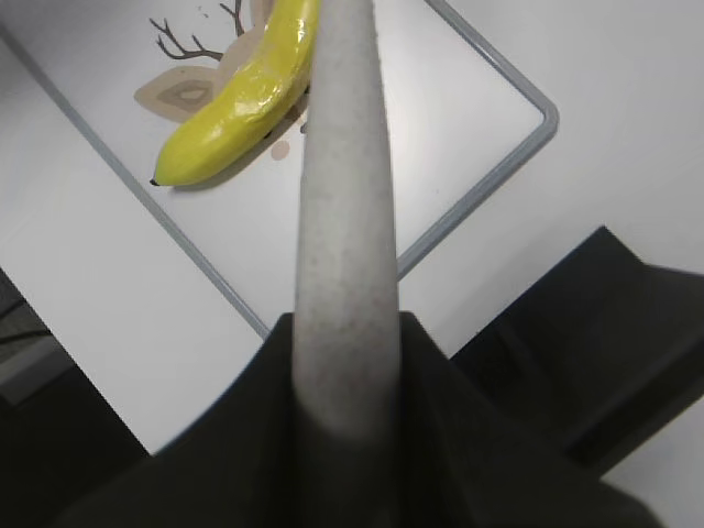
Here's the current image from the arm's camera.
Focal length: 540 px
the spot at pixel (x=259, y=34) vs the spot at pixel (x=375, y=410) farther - the spot at pixel (x=259, y=34)
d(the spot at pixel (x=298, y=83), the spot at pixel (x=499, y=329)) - 19 centimetres
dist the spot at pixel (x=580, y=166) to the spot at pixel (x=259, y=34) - 21 centimetres
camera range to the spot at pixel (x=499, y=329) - 32 centimetres
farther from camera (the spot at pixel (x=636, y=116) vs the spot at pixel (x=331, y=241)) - the spot at pixel (x=636, y=116)
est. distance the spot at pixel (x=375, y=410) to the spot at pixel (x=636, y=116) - 27 centimetres
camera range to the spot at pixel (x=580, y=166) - 31 centimetres
